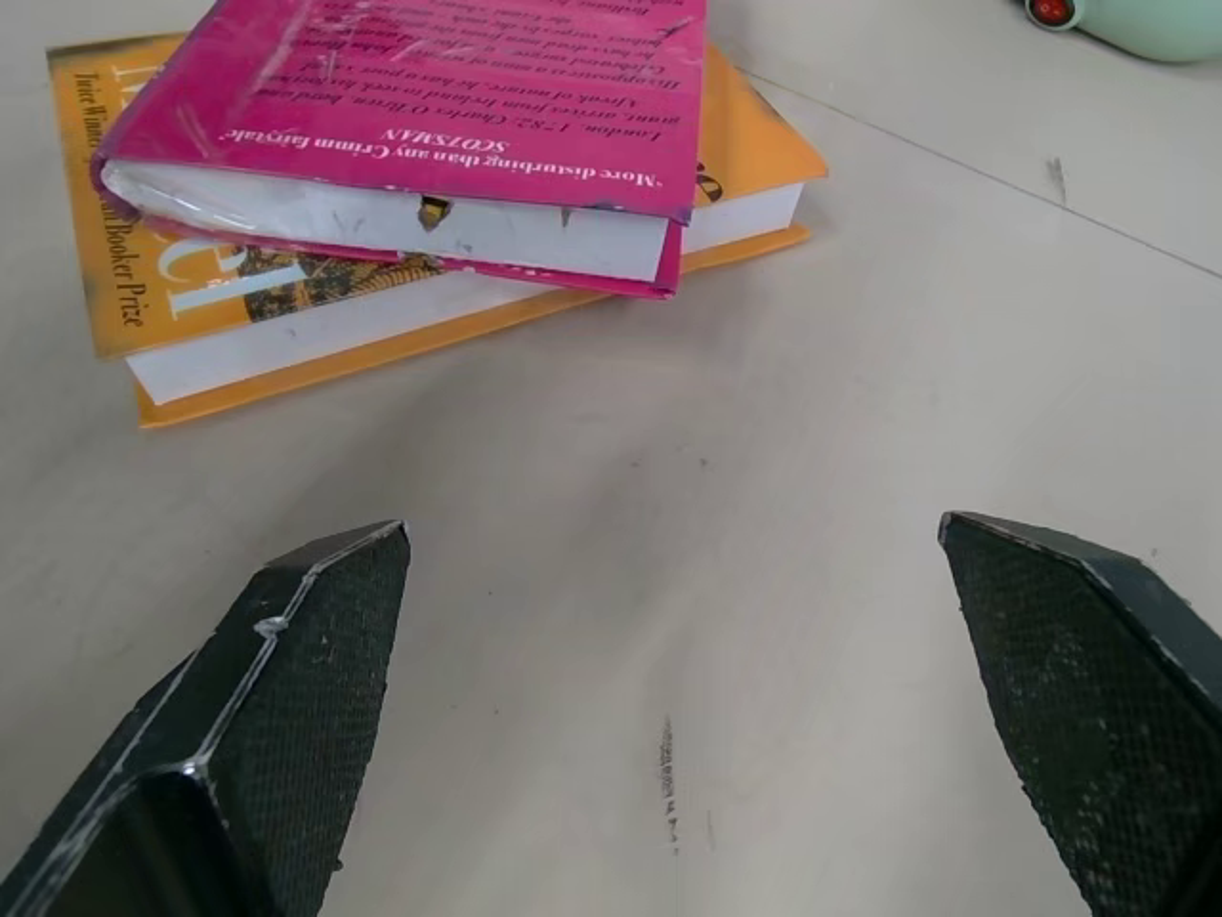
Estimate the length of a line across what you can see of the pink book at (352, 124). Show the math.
True size ≈ 15.7 cm
Opposite edges: (128, 108), (696, 150)
Apparent size = √((696 - 128)² + (150 - 108)²) = 570 px
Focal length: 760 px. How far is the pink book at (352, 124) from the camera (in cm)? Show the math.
Distance from the camera = focal length · true size / apparent size = 760 · 15.7 / 570 = 20.9 cm
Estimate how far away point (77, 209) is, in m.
0.220
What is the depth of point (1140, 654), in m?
0.064
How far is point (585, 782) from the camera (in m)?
0.169
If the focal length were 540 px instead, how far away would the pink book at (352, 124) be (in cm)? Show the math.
Distance from the camera = focal length · true size / apparent size = 540 · 15.7 / 570 = 14.9 cm
